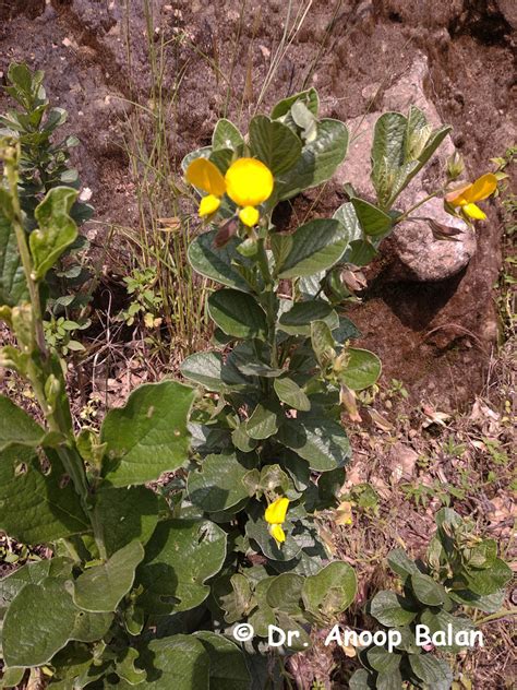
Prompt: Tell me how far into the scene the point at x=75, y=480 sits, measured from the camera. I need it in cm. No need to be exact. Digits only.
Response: 45

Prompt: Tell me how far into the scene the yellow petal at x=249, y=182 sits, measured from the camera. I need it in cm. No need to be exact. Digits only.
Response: 45

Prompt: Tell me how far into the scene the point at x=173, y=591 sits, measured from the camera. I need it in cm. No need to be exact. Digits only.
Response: 52

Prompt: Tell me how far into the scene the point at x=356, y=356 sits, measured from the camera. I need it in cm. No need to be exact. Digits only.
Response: 58

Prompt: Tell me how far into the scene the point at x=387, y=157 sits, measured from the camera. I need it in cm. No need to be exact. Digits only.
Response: 54

